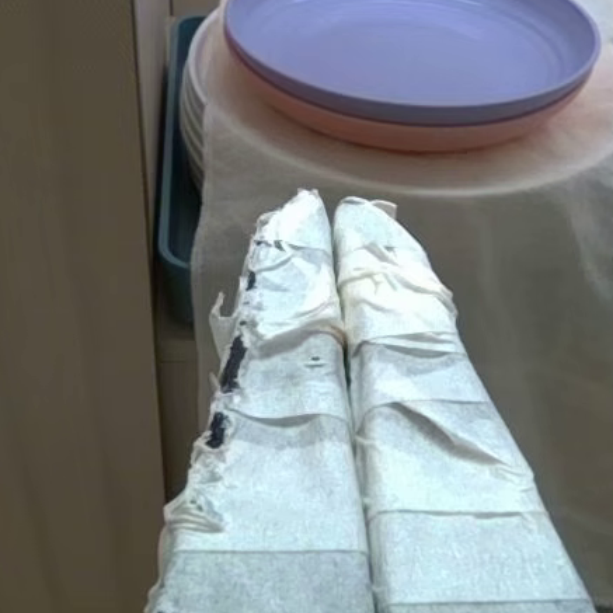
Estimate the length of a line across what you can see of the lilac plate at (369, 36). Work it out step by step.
Real span ≈ 19.9 cm
Opposite edges: (223, 29), (599, 48)
Span in the image = √((599 - 223)² + (48 - 29)²) = 376 px
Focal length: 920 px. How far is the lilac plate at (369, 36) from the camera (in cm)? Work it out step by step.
Depth = focal length × real span / span in the image = 920 × 19.9 / 376 = 48.7 cm
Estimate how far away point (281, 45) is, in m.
0.505
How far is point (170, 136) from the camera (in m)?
0.498
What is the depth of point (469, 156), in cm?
44.5
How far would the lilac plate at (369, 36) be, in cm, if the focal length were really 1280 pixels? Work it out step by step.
Depth = focal length × real span / span in the image = 1280 × 19.9 / 376 = 67.7 cm
